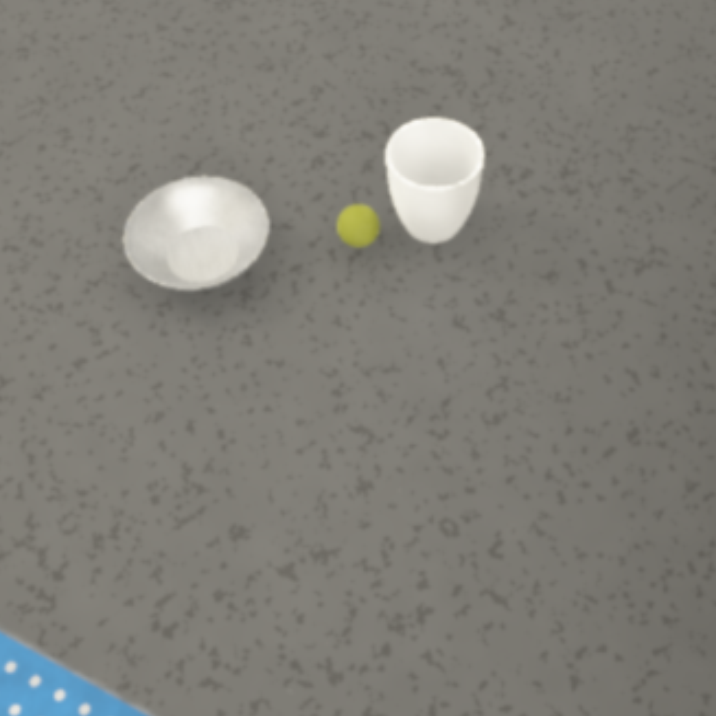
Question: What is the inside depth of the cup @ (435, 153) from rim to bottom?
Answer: Roughly 9.1 centimetres.

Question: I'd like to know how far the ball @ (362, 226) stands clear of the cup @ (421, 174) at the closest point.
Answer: Roughly 1.8 centimetres.

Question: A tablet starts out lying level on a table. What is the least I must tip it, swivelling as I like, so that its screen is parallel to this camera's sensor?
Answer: Roughly 32°.

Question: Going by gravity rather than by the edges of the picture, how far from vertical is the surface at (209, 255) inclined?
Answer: Roughly 90°.

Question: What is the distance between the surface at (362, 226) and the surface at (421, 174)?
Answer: Roughly 8.7 centimetres.

